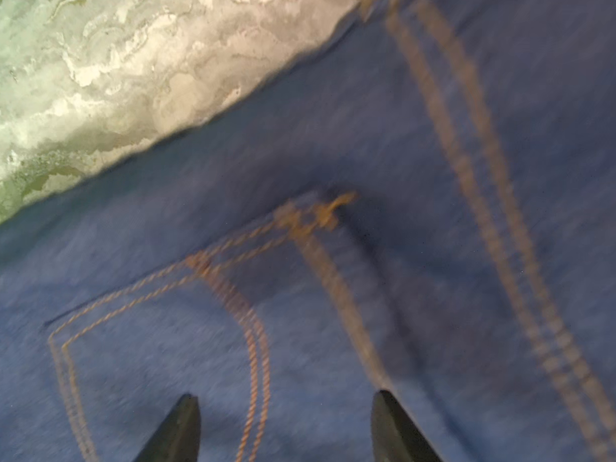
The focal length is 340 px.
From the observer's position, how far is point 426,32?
10.4 centimetres

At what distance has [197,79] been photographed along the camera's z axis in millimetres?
123

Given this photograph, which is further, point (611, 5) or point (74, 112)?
point (74, 112)

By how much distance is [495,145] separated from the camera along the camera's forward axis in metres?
0.103

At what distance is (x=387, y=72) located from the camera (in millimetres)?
107

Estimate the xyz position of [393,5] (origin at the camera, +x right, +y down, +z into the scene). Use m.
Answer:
(0.026, -0.066, 0.105)

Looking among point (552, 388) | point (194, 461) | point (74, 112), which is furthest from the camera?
point (74, 112)

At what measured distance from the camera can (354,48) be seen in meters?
0.109

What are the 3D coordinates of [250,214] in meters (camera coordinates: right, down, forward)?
(-0.022, -0.006, 0.123)

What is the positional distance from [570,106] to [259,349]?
0.120m

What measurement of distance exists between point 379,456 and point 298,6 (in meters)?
0.130

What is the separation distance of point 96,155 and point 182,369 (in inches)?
3.60

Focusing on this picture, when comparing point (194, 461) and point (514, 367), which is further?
point (514, 367)

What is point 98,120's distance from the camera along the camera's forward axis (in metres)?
0.134

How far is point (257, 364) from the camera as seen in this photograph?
0.128 metres

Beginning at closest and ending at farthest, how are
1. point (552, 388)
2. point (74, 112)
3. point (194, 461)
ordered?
1. point (194, 461)
2. point (552, 388)
3. point (74, 112)

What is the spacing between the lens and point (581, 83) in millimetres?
95

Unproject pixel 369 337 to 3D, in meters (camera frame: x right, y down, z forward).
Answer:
(0.021, 0.035, 0.121)

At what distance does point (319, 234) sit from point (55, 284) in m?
0.113

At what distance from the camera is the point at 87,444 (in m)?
0.144

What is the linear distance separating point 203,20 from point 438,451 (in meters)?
0.166

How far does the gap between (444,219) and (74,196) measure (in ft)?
0.473
